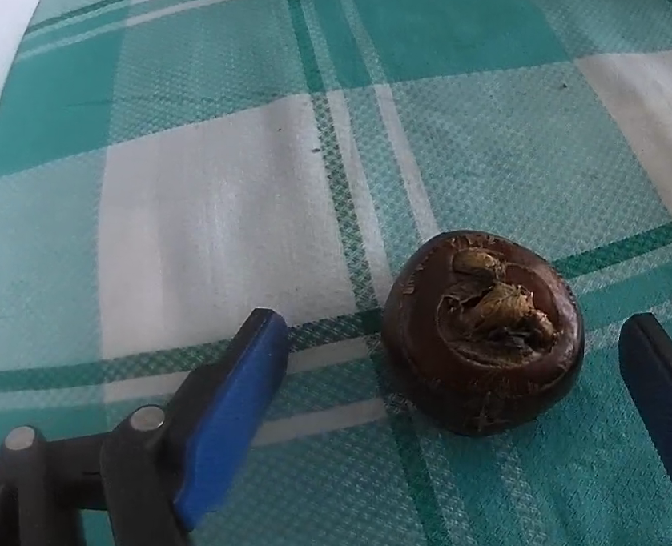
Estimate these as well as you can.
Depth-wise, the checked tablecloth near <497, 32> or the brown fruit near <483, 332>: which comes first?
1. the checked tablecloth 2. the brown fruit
2
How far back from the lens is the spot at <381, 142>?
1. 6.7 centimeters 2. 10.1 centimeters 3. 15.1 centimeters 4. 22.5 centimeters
3
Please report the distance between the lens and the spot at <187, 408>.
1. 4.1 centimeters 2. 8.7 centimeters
2
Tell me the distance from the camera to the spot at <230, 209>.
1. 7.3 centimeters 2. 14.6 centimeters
2
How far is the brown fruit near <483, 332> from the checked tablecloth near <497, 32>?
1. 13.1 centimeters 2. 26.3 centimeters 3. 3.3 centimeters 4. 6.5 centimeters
1
